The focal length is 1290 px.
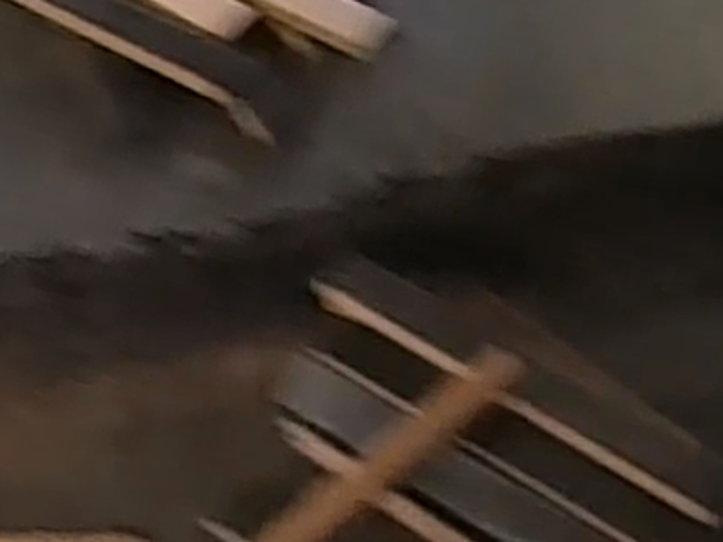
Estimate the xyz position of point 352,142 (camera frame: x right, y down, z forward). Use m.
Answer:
(-0.003, -0.052, 0.526)

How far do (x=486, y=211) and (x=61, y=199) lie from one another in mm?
170

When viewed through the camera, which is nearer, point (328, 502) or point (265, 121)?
point (328, 502)

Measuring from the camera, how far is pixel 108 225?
0.511m

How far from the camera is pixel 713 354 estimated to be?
0.570 m

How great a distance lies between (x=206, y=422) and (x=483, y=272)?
0.130 m

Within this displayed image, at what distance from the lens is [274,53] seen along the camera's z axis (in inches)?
21.61

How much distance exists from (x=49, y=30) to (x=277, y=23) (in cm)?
10.0

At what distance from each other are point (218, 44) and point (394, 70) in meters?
0.075

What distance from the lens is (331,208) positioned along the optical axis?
517 mm

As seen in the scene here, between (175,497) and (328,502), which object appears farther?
(175,497)

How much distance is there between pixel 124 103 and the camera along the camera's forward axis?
1.772 ft

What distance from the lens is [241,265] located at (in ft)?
1.703

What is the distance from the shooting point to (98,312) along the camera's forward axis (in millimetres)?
525

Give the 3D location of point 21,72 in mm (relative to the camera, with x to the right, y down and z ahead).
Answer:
(-145, -85, 565)

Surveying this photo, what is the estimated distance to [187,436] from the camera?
1.770 ft

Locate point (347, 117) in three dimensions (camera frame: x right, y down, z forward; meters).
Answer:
(-0.006, -0.063, 0.533)

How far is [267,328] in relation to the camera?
0.543m

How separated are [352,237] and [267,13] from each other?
0.112m

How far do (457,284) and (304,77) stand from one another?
0.353 feet
